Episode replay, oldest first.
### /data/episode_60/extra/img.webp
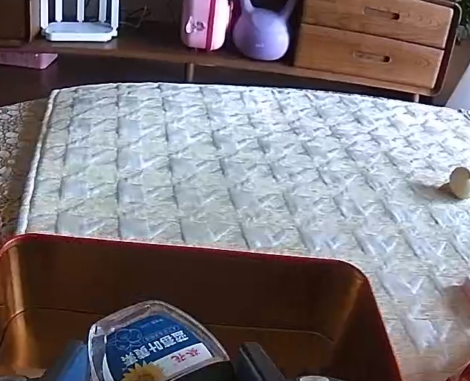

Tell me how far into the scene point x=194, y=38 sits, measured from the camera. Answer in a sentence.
From the viewpoint of this photo, point x=194, y=38 is 1.67 m away.
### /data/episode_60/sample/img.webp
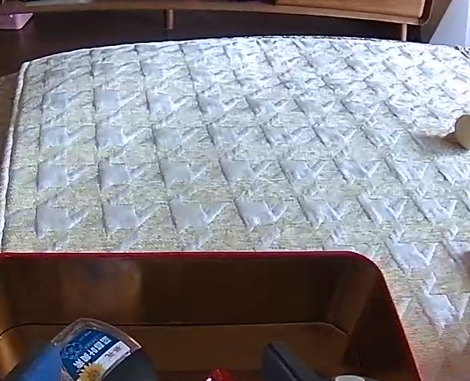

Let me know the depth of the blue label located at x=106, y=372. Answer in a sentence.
The z-distance from the camera to the blue label located at x=106, y=372 is 0.23 m.
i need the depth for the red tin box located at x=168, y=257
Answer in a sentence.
The depth at the red tin box located at x=168, y=257 is 0.24 m.
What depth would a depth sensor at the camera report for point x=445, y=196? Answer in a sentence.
In this image, the depth of point x=445, y=196 is roughly 0.40 m.
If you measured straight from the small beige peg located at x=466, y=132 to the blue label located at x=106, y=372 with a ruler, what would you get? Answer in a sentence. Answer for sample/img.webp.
Taking depth into account, the small beige peg located at x=466, y=132 and the blue label located at x=106, y=372 are 0.36 m apart.
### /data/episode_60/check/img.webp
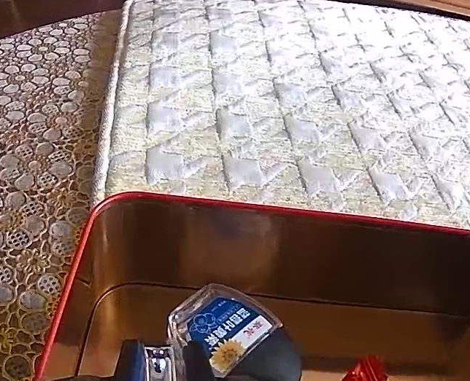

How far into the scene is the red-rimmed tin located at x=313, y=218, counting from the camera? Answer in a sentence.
The distance from the camera to the red-rimmed tin located at x=313, y=218 is 0.20 m.
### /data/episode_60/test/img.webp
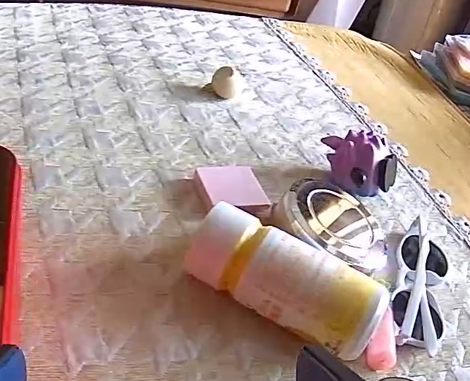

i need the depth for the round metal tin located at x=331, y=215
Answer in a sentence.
Relative to the camera, the round metal tin located at x=331, y=215 sits at a depth of 0.34 m.
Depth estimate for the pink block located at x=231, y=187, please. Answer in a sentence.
The pink block located at x=231, y=187 is at a depth of 0.37 m.
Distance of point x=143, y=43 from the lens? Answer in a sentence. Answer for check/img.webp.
The z-distance from the camera to point x=143, y=43 is 0.40 m.
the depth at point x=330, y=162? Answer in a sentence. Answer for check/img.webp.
The z-distance from the camera to point x=330, y=162 is 0.33 m.
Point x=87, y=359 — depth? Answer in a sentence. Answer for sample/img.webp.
Along the camera's viewing axis, point x=87, y=359 is 0.23 m out.
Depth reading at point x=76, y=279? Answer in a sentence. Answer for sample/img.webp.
Measured from the camera, point x=76, y=279 is 0.24 m away.
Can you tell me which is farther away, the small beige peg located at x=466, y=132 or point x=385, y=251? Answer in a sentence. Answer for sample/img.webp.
For the small beige peg located at x=466, y=132 versus point x=385, y=251, the deeper object is the small beige peg located at x=466, y=132.
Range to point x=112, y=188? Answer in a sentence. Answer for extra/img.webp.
Point x=112, y=188 is at a depth of 0.42 m.
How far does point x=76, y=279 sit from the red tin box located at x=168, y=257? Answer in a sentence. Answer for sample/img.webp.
Taking depth into account, the red tin box located at x=168, y=257 and point x=76, y=279 are 0.04 m apart.
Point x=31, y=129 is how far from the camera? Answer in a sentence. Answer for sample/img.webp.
Looking through the camera, point x=31, y=129 is about 0.41 m away.
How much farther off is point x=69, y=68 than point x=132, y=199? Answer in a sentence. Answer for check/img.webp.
Along the optical axis, point x=69, y=68 is offset behind point x=132, y=199 by 0.19 m.
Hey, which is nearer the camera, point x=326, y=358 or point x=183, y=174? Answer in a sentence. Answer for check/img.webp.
Of point x=326, y=358 and point x=183, y=174, the lower depth value goes to point x=326, y=358.
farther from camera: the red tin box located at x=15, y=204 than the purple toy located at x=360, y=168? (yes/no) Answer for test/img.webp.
no
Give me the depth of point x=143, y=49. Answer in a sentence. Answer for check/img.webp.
In camera coordinates, point x=143, y=49 has a depth of 0.39 m.
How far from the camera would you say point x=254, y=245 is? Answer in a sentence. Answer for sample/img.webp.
Seen from the camera, point x=254, y=245 lies at a depth of 0.34 m.
